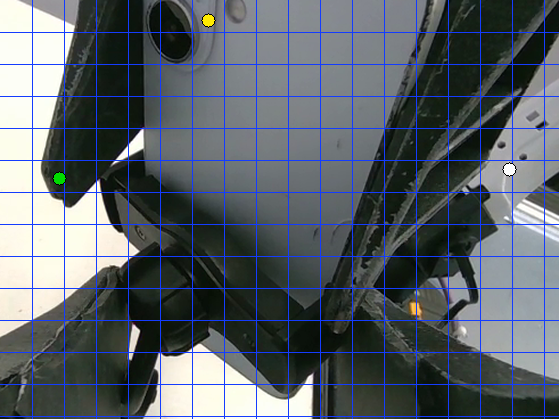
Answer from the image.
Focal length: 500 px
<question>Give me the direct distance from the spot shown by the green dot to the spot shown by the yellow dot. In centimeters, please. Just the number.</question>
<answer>5.2</answer>
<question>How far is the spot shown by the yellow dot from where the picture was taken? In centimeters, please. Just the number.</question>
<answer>10.6</answer>
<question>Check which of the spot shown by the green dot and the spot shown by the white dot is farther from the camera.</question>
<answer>spot shown by the white dot</answer>
